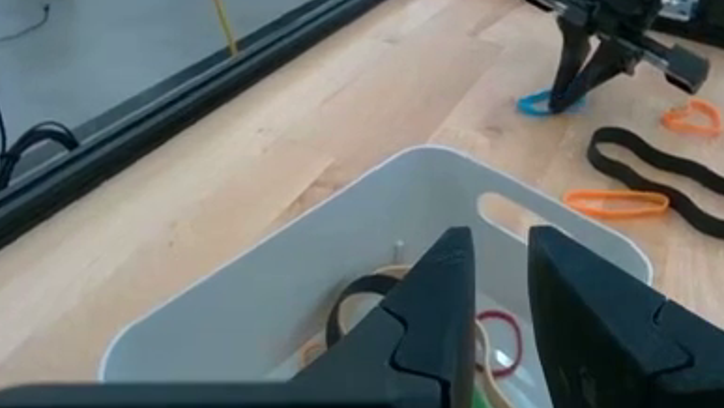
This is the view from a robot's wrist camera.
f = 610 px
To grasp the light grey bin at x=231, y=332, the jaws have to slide left.
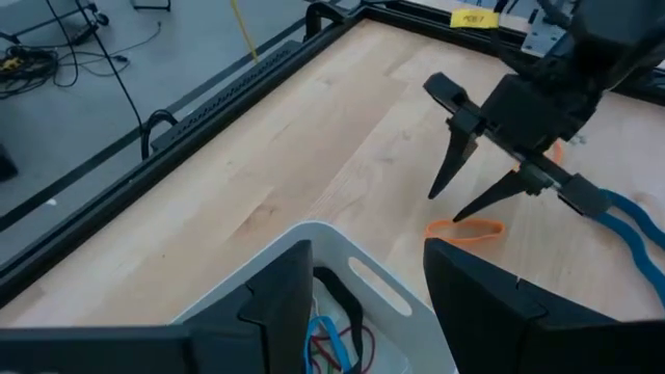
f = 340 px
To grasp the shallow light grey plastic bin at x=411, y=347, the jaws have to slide right.
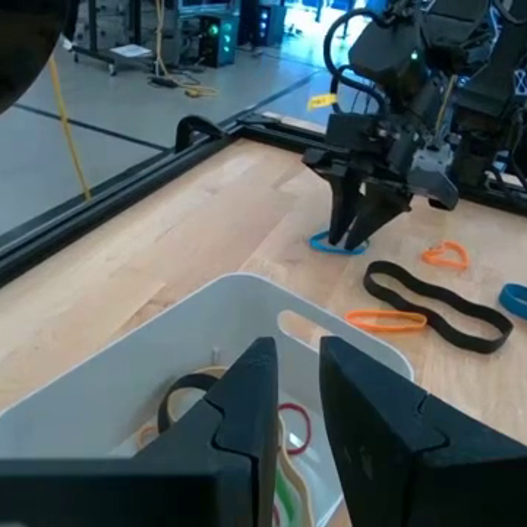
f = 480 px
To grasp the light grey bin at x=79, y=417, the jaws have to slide left.
